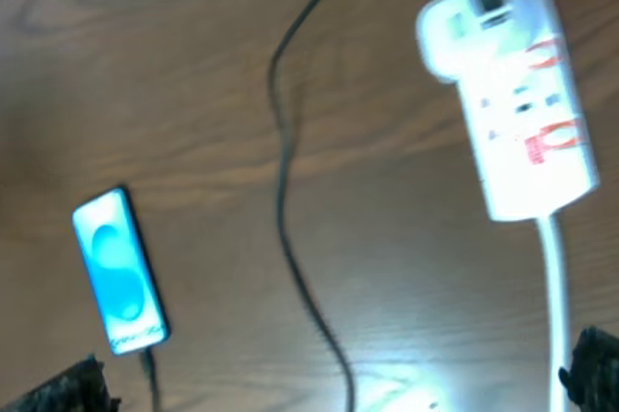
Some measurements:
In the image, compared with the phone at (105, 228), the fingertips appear lower.
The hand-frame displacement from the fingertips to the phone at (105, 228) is 219 millimetres to the left, 134 millimetres down and 342 millimetres forward.
